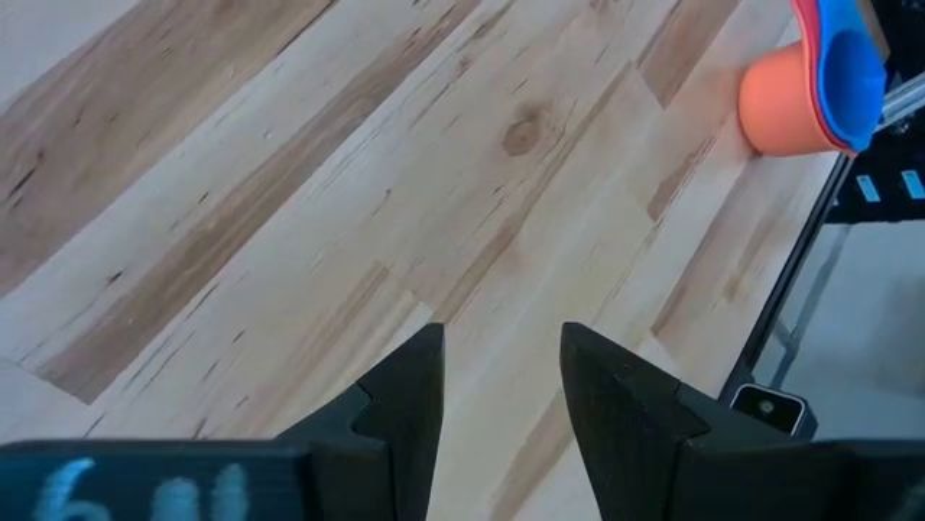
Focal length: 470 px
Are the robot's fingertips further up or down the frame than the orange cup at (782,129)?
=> Down.
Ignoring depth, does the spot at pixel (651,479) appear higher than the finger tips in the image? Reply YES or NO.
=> NO.
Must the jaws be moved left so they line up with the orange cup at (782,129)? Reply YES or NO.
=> NO.
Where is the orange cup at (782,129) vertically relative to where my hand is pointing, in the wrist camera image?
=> 0.033m up.
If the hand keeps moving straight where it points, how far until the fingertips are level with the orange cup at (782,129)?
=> 0.252m.
